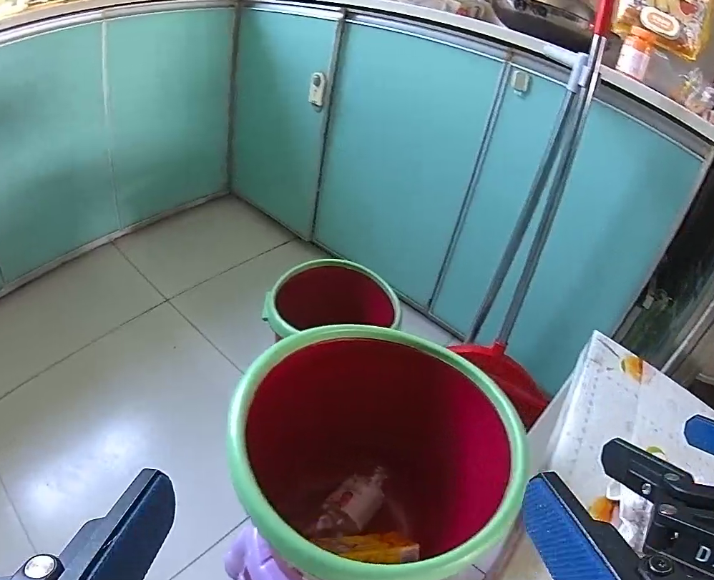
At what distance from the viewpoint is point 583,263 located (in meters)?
0.813

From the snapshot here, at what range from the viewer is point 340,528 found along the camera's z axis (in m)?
0.445

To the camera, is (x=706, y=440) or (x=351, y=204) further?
(x=351, y=204)

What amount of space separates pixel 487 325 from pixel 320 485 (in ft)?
2.177

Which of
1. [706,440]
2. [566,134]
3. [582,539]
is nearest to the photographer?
[582,539]

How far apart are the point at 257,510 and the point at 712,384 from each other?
841 millimetres

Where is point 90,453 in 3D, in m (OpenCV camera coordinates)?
(-0.535, 0.311, 0.716)

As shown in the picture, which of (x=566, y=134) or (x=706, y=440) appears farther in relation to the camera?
(x=566, y=134)

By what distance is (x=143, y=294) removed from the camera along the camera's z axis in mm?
1086

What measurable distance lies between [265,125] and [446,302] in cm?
74.5

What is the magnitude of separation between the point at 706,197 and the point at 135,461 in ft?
4.105

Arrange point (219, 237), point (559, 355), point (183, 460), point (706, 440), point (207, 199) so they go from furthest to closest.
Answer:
point (207, 199) → point (219, 237) → point (559, 355) → point (183, 460) → point (706, 440)

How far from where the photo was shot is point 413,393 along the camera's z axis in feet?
1.482

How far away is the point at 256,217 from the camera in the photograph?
1461 millimetres

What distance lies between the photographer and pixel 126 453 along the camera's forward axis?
73.6 cm

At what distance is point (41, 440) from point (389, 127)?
3.426 ft

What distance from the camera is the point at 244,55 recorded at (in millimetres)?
1183

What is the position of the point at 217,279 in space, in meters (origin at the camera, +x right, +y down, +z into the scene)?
(-0.386, -0.033, 1.182)

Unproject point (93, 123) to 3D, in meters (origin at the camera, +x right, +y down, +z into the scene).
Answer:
(-0.699, -0.473, 0.973)

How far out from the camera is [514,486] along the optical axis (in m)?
0.296

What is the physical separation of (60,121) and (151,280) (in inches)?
20.56

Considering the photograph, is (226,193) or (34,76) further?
(226,193)

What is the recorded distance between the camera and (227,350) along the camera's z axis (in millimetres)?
992
